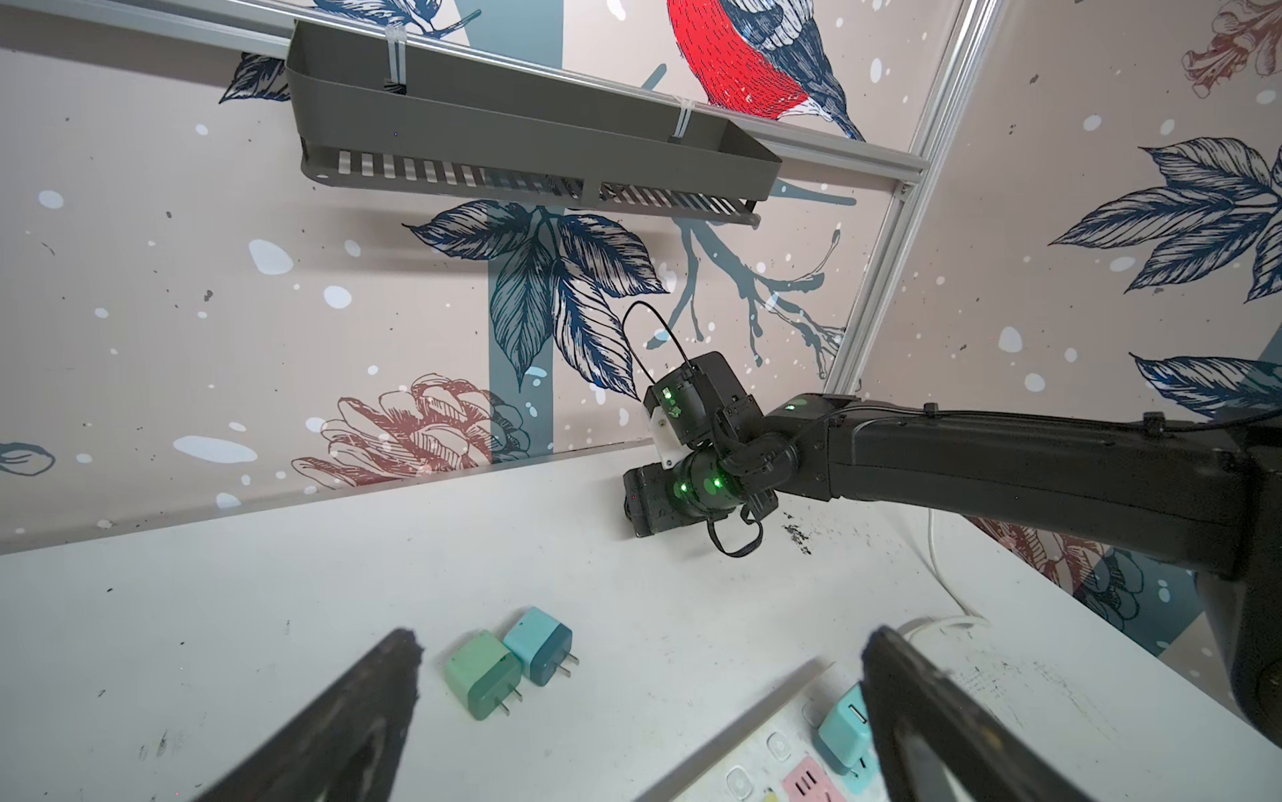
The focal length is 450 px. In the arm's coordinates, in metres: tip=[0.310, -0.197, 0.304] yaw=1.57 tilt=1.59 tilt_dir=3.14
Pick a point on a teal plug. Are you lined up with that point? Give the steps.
Teal plug: pixel (538, 643)
Where the gripper would land if lowered straight down: below the picture
Offset right in the picture: about -0.039 m
Offset up in the picture: about 0.190 m
Picture right, in the arm's axes = (cos(yaw), sin(yaw)) = (cos(1.57), sin(1.57)) = (0.001, 1.000)
Picture up, in the arm's axes = (-sin(yaw), cos(yaw)) = (-1.000, 0.001)
Move = offset right * picture right + offset up * picture up = -0.039 * (0.001, 1.000) + 0.190 * (-1.000, 0.001) = (-0.190, -0.039) m
New position = tip + move = (0.310, -0.197) + (-0.190, -0.039) = (0.120, -0.236) m
Distance to move = sqrt((-0.190)^2 + (-0.039)^2) = 0.194 m
Lined up (within 0.02 m)? 0.194 >= 0.02, so no
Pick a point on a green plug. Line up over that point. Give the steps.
Green plug: pixel (483, 670)
Where the gripper would land if lowered straight down: below the picture
Offset right in the picture: about -0.077 m
Offset up in the picture: about 0.165 m
Picture right, in the arm's axes = (cos(yaw), sin(yaw)) = (cos(1.57), sin(1.57)) = (0.001, 1.000)
Picture up, in the arm's axes = (-sin(yaw), cos(yaw)) = (-1.000, 0.001)
Move = offset right * picture right + offset up * picture up = -0.077 * (0.001, 1.000) + 0.165 * (-1.000, 0.001) = (-0.165, -0.077) m
New position = tip + move = (0.310, -0.197) + (-0.165, -0.077) = (0.145, -0.274) m
Distance to move = sqrt((-0.165)^2 + (-0.077)^2) = 0.182 m
Lined up before moving (within 0.02 m)? 0.182 >= 0.02, so no
